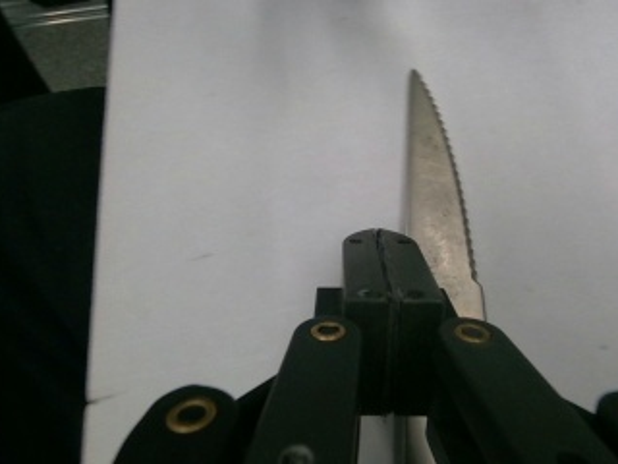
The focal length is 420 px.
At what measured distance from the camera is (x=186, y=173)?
129 mm

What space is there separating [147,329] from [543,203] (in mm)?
113

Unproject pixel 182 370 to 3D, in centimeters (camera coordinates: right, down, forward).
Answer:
(-3.2, 3.5, 10.7)

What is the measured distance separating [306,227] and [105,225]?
0.192 ft

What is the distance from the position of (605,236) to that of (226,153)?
4.35 inches

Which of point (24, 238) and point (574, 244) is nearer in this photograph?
point (574, 244)

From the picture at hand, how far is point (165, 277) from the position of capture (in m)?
0.117

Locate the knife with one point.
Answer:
(437, 194)

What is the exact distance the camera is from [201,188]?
0.126m

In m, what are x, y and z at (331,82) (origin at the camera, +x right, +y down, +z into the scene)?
(0.007, -0.049, 0.136)

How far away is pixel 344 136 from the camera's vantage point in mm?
128

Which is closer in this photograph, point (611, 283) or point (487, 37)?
point (611, 283)

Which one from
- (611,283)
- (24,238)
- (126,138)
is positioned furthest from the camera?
(24,238)

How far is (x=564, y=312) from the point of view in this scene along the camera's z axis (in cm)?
10.3

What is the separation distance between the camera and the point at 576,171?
11.7cm

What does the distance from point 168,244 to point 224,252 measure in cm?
1.6

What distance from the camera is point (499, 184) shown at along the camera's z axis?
11.8cm

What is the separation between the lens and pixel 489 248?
0.364 ft
